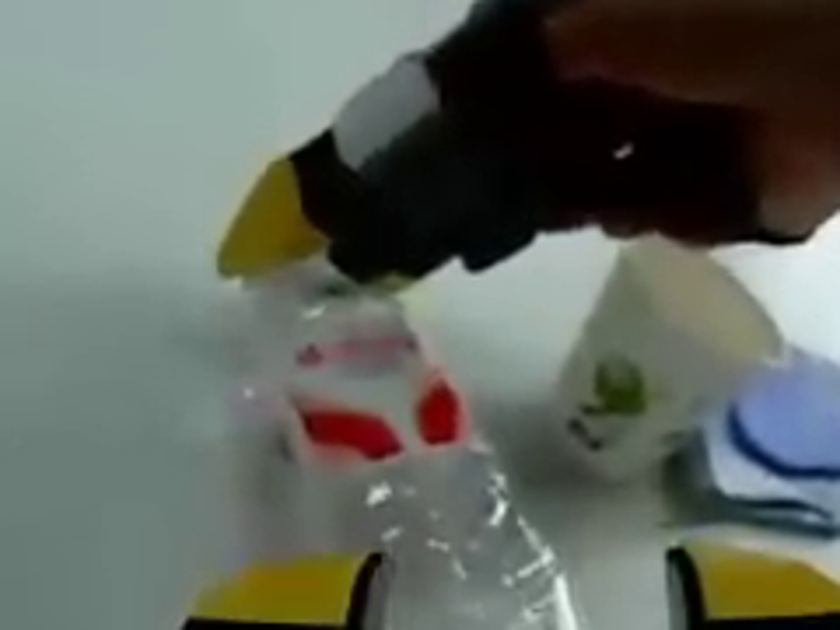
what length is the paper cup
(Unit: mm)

~87 mm

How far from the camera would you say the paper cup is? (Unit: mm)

~243 mm

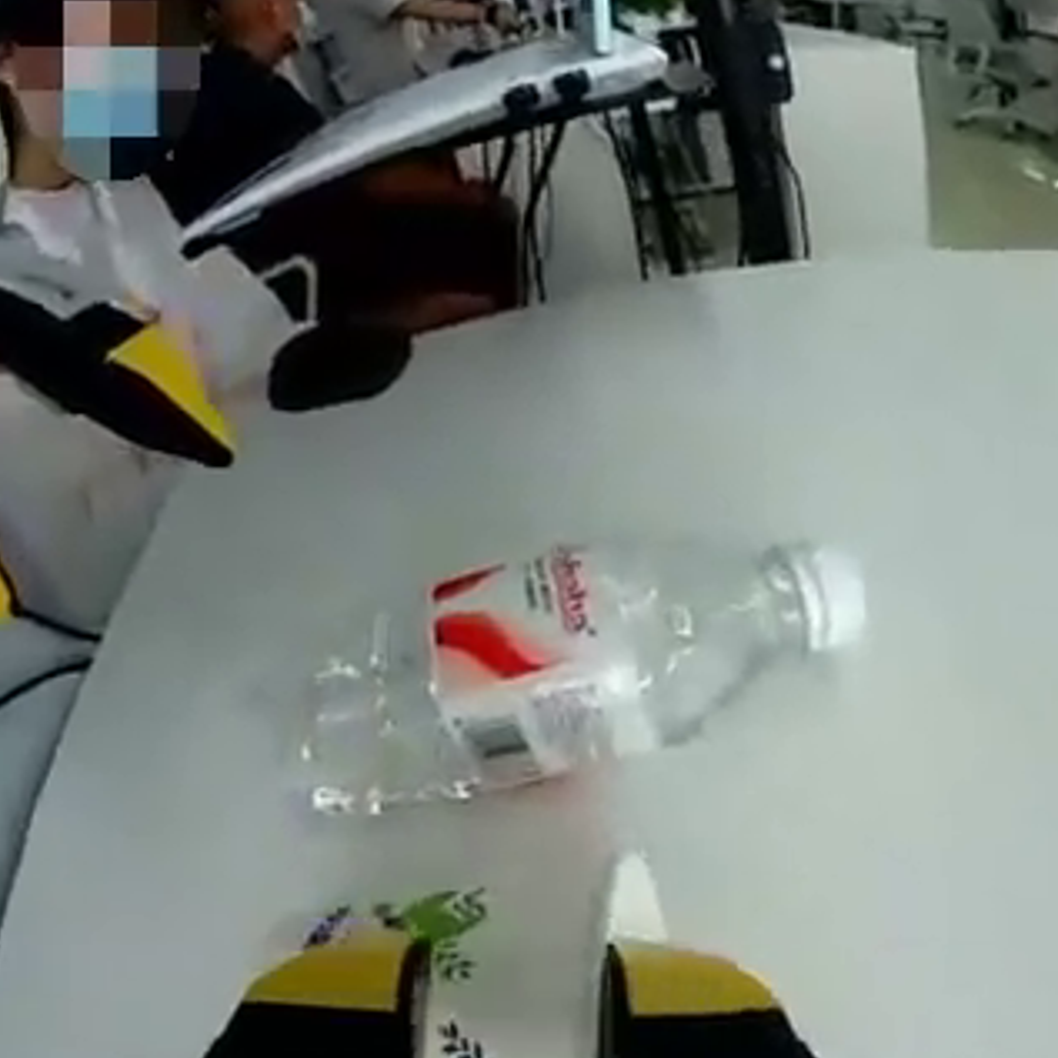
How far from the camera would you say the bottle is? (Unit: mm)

~167 mm

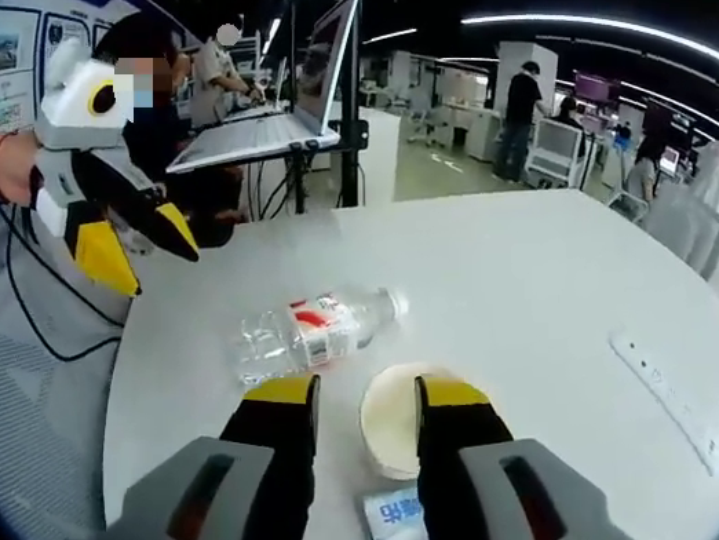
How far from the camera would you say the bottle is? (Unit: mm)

~226 mm

